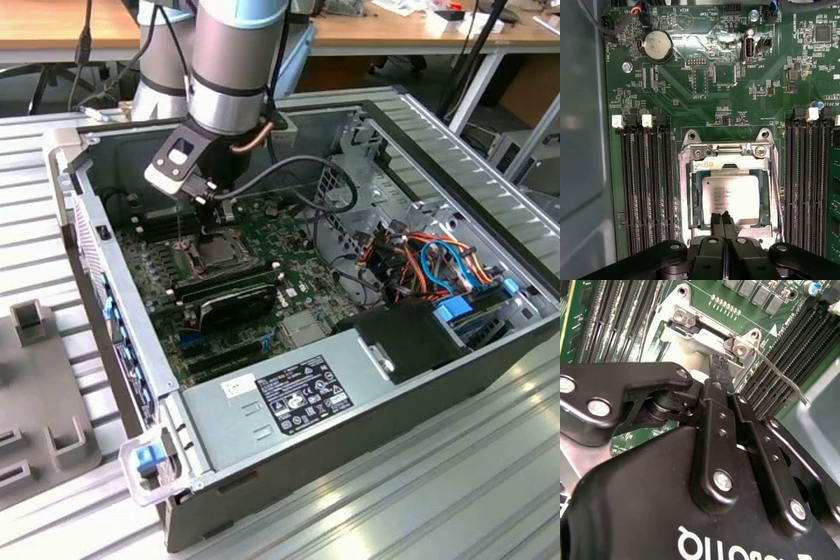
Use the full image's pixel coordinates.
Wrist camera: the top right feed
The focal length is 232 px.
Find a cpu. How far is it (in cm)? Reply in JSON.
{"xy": [731, 194], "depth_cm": 17.3}
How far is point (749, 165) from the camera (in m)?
0.173
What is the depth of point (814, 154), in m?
0.177
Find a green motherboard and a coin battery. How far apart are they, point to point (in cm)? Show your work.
Green motherboard: at (756, 76), depth ~ 17.5 cm
Coin battery: at (659, 46), depth ~ 16.6 cm
Offset across the image ~ 7.5 cm
Depth offset = 17.5 - 16.6 = 0.9 cm
Total distance = sqrt(offset across the image**2 + depth offset**2) = sqrt(7.5**2 + 0.9**2) = 7.6 cm
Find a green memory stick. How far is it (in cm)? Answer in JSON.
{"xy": [838, 193], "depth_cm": 16.4}
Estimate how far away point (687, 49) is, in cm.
17.2
